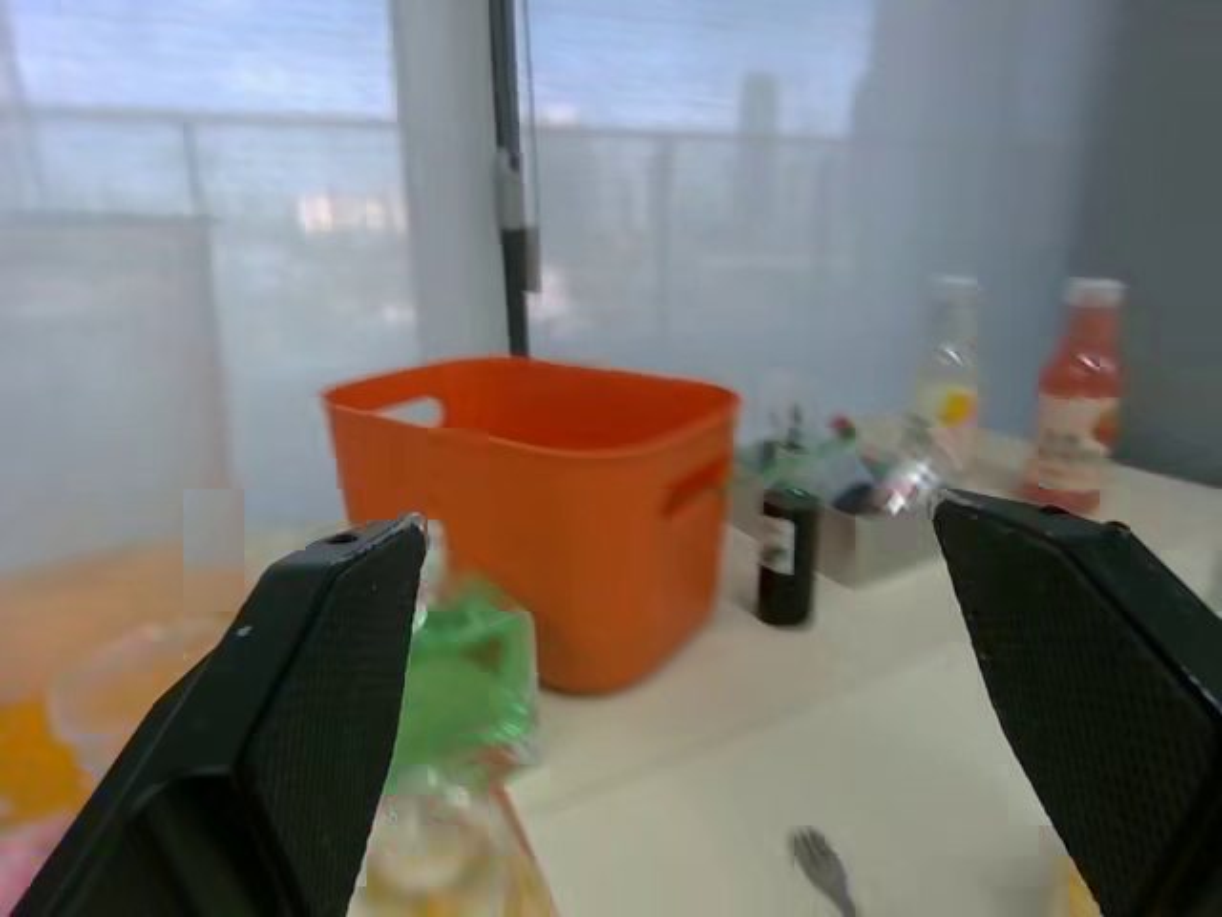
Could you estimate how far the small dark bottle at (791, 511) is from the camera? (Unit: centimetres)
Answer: 45.4 centimetres
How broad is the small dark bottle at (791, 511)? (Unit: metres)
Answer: 0.033 metres
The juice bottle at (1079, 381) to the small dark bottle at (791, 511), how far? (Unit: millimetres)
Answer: 340 millimetres
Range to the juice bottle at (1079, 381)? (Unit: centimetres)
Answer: 61.7 centimetres
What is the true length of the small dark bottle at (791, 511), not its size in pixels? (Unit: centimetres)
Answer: 8.8 centimetres
